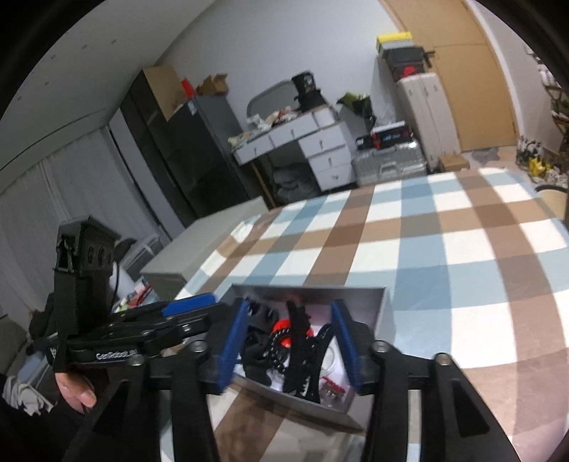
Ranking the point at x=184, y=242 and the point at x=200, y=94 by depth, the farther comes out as the point at x=200, y=94.
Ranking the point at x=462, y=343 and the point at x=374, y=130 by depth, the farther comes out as the point at x=374, y=130.
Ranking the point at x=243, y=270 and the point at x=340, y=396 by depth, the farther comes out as the point at x=243, y=270.
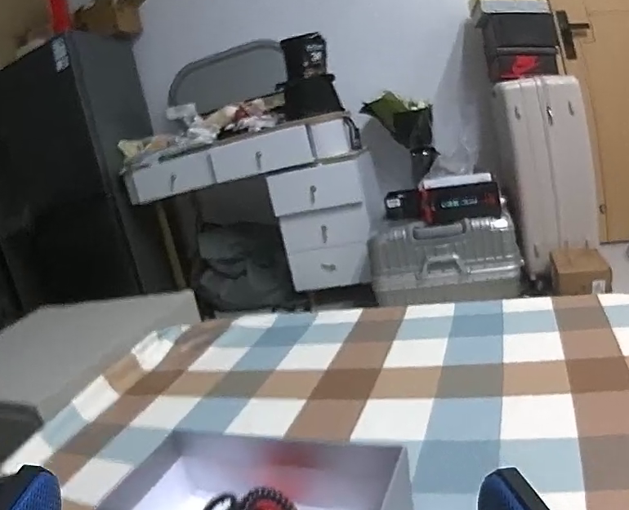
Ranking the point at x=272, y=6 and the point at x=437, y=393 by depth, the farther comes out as the point at x=272, y=6.
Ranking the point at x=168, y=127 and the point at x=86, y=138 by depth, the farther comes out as the point at x=168, y=127.
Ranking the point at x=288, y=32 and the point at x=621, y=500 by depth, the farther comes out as the point at x=288, y=32.
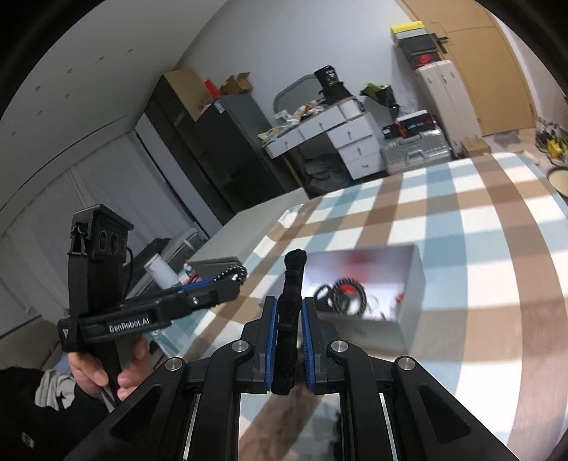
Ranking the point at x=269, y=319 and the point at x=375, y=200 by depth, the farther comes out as the point at x=375, y=200.
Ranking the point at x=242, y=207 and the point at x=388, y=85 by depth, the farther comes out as the point at x=242, y=207.
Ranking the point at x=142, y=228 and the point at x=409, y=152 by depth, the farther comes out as the point at x=142, y=228.
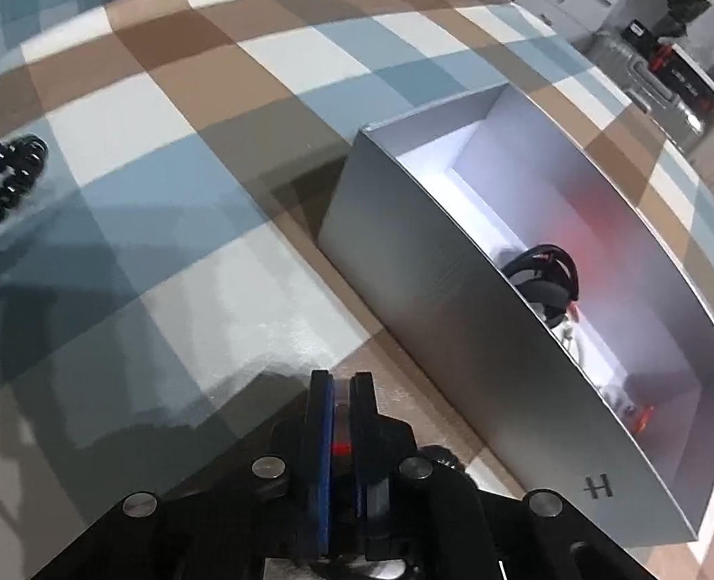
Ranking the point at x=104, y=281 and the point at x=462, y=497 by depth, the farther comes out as the point at x=104, y=281.
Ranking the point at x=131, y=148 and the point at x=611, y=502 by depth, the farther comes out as the point at x=131, y=148.
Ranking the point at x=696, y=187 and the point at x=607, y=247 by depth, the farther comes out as the point at x=696, y=187.
